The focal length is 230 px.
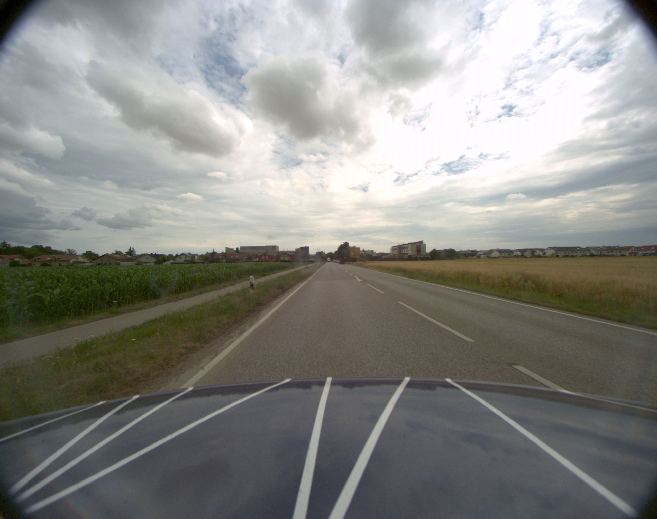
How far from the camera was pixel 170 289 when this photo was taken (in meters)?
12.9

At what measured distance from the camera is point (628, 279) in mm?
9002

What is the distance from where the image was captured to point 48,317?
24.2ft

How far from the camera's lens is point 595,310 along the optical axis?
260 inches

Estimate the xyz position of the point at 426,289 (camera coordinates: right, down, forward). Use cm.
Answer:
(532, 148, 1263)

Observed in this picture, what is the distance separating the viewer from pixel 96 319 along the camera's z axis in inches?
305

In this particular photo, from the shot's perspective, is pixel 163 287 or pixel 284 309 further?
pixel 163 287

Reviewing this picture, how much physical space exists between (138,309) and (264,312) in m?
5.93

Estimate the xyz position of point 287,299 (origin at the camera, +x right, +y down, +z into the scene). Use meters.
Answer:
(-1.82, 1.61, 10.02)

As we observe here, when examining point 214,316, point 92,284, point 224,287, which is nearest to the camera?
point 214,316

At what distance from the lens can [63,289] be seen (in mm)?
8262

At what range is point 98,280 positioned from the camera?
9.72m

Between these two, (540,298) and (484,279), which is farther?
(484,279)

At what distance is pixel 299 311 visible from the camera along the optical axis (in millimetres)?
7532

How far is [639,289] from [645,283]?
2.08 meters

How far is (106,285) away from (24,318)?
257 cm

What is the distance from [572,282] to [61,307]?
59.3ft

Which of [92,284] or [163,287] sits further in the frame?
[163,287]

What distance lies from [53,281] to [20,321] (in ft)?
11.4

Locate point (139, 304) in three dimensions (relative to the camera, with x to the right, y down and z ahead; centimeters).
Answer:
(-896, 199, 1086)

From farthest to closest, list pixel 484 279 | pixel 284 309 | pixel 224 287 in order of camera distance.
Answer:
1. pixel 224 287
2. pixel 484 279
3. pixel 284 309

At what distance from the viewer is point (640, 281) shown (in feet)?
28.3

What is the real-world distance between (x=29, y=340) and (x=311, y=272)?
21.1m
